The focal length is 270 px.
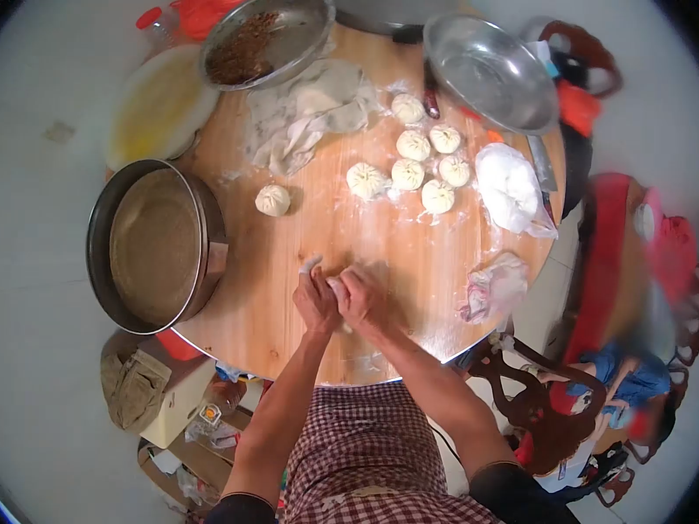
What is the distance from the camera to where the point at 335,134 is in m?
0.529

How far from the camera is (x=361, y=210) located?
54.2cm

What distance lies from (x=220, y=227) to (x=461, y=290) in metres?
0.537

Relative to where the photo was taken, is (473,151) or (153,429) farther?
(153,429)

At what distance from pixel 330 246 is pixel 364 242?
0.068 meters

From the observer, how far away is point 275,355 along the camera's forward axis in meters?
0.543

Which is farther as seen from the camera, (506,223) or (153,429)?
(153,429)

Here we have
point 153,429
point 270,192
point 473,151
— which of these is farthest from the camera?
point 153,429

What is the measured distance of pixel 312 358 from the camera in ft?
1.416

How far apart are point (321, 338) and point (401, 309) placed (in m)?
0.188

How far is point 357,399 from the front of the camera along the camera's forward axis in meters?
0.626

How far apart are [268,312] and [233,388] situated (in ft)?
2.566

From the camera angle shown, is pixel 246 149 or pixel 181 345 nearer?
pixel 246 149

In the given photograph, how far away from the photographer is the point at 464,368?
2.848 feet

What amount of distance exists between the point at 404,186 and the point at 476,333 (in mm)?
365

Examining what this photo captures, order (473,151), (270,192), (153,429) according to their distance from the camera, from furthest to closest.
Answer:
(153,429) > (473,151) > (270,192)

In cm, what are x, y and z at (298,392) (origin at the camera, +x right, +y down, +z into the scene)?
(-8.0, 20.8, 38.5)

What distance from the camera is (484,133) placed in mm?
540

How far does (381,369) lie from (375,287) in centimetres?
21.4

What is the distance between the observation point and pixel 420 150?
50.3cm

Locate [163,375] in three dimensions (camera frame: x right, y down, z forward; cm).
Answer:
(-60.3, 36.9, 66.4)

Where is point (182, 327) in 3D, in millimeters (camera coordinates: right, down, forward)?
(-387, 152, 523)

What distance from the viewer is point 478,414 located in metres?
0.305
